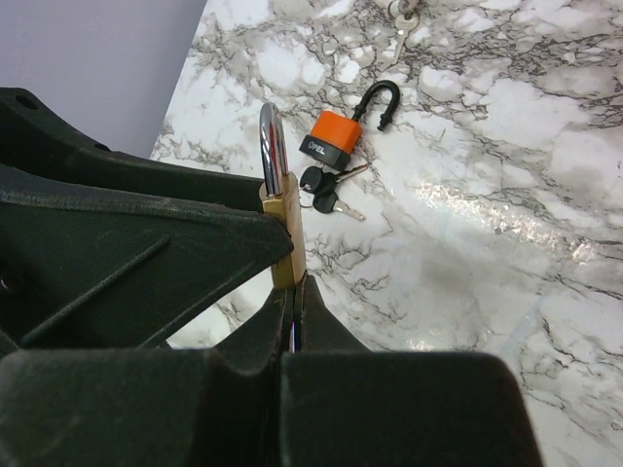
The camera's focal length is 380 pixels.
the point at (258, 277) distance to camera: 38.2 centimetres
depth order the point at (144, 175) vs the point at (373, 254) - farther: the point at (373, 254)
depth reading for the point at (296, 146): 37.4 centimetres
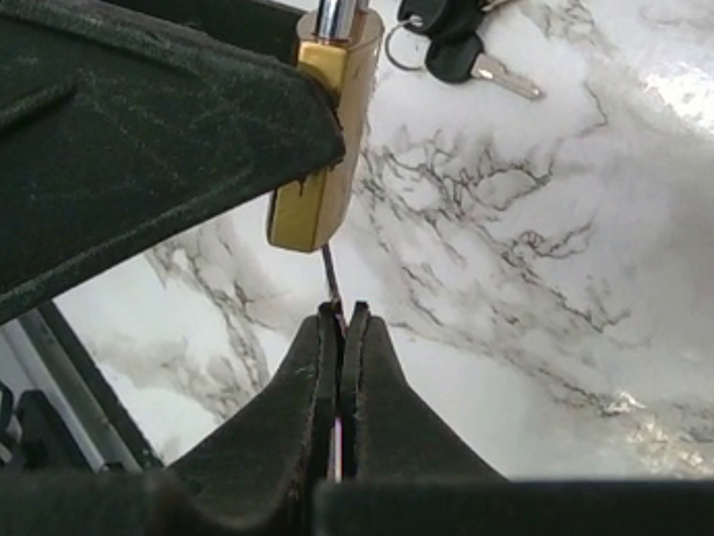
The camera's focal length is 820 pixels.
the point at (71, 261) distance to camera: 11.3 centimetres
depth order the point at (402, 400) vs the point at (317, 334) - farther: the point at (317, 334)
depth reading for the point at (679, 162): 25.1 centimetres
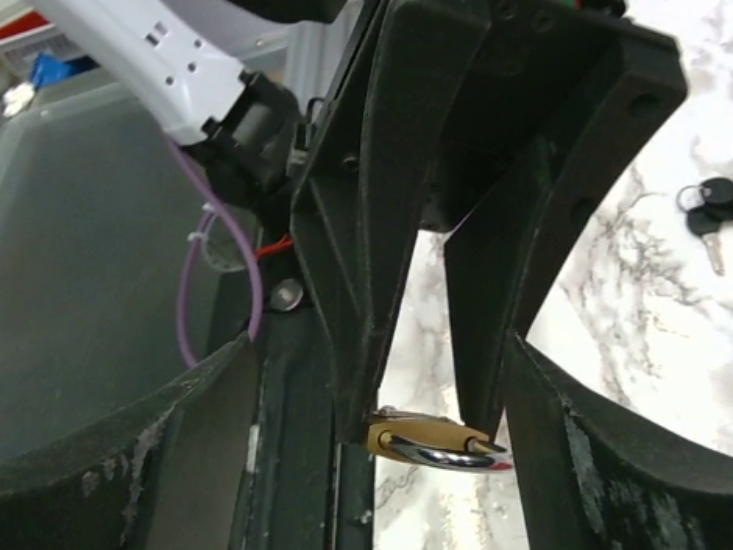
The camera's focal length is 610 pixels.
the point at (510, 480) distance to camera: 38.9 centimetres
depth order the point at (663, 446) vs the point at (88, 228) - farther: the point at (88, 228)
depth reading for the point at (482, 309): 18.6 centimetres
